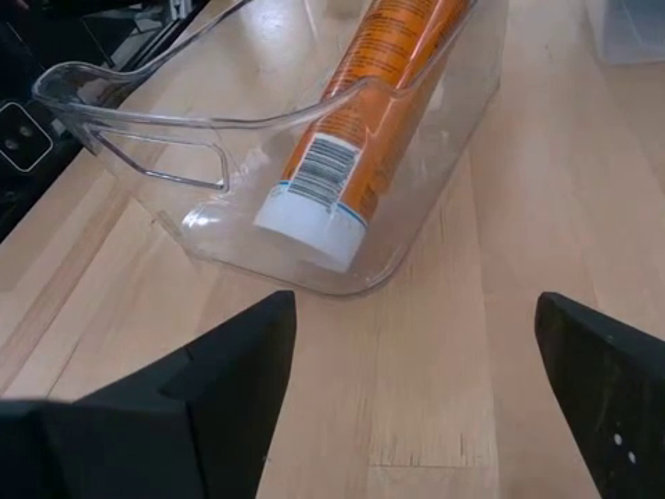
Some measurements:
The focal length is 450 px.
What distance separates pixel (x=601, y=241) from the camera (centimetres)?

Roughly 20.3cm from the viewpoint.

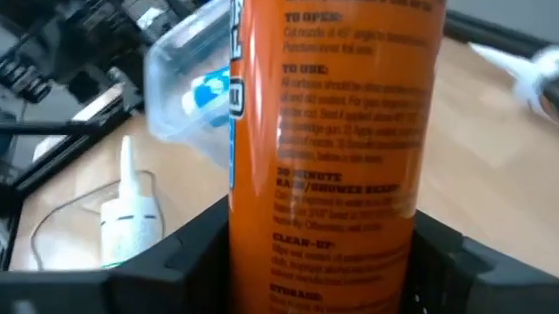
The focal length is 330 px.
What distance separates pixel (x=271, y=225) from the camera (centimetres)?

Roughly 6.6cm from the viewpoint.

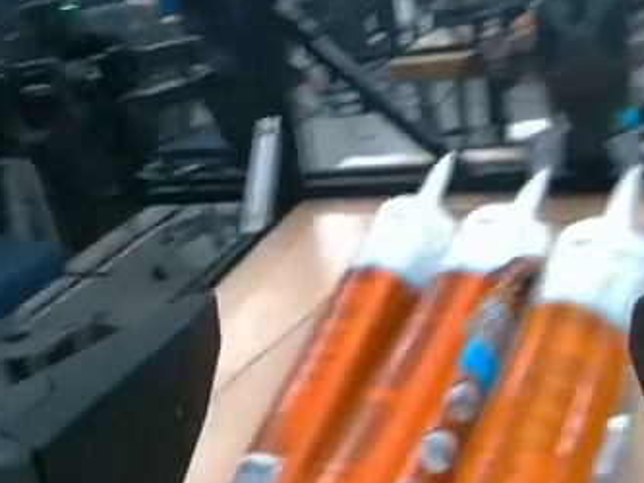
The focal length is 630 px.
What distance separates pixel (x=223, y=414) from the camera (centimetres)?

Roughly 41.6cm from the viewpoint.

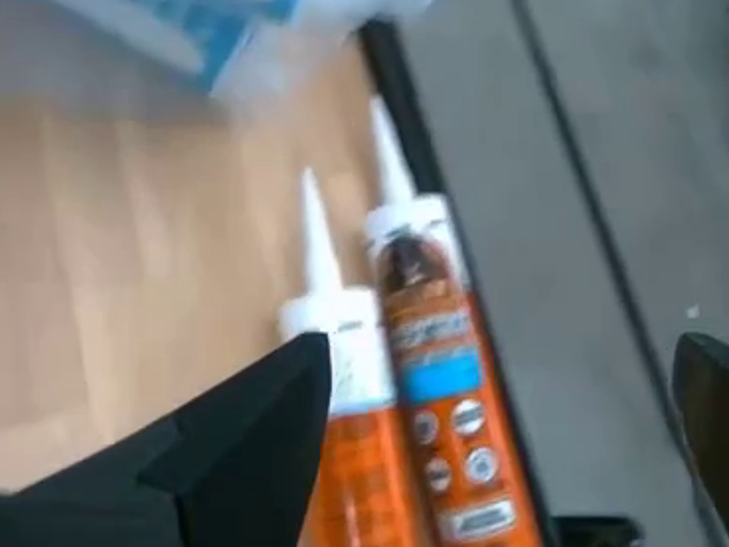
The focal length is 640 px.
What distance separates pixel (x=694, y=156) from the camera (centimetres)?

Roughly 210.9cm from the viewpoint.

